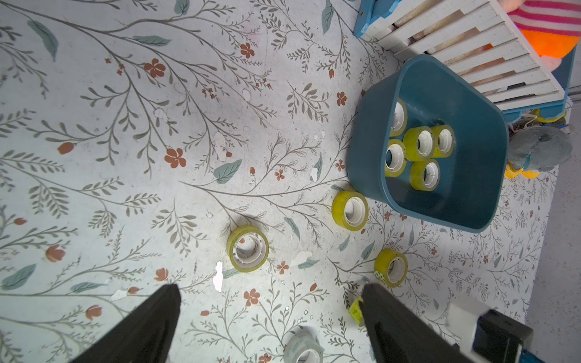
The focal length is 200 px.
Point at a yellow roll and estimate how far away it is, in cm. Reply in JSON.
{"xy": [349, 209], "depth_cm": 27.0}
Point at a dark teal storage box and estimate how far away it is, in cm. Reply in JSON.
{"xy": [436, 95], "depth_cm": 28.0}
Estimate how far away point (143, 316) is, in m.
0.071
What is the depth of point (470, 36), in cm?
24.2
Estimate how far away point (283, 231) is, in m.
0.245
